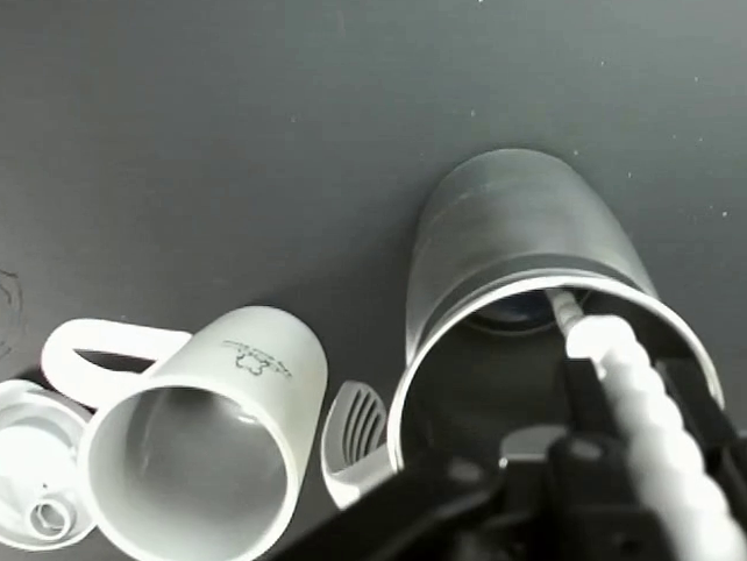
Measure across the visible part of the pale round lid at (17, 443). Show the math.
Physical size ≈ 9.3 cm
Endpoints: (15, 380), (23, 549)
Apparent size = sqrt((23 - 15)^2 + (549 - 380)^2) = 169 px
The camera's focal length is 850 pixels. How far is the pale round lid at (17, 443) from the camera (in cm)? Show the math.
Depth = focal length * physical size / apparent size = 850 * 9.3 / 169 = 46.8 cm
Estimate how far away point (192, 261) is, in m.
0.436
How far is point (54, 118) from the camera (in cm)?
41.3
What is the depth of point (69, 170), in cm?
42.1
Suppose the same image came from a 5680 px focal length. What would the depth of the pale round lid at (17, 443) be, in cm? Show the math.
Depth = focal length * physical size / apparent size = 5680 * 9.3 / 169 = 312.6 cm
